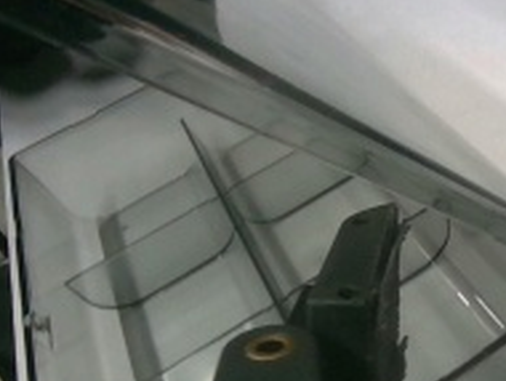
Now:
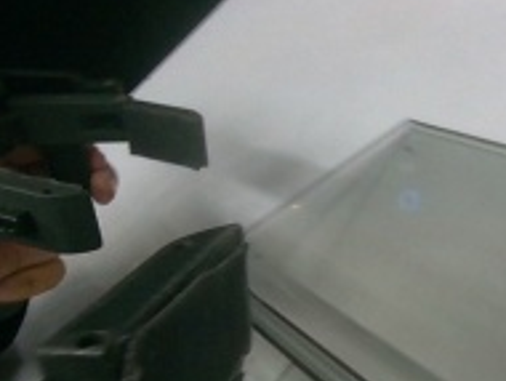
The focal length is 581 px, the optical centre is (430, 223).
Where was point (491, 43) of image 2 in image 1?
out of view
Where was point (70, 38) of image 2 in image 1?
out of view
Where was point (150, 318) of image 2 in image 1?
on the gripper
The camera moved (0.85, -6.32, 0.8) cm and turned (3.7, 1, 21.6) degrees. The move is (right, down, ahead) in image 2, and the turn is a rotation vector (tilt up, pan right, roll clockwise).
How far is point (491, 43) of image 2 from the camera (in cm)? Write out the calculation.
Same point in image 1: out of view, so can't triangulate
Estimated depth ≈ 31.2 cm
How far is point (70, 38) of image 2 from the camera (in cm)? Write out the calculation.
Same point in image 1: out of view, so can't triangulate
Estimated depth ≈ 54.7 cm
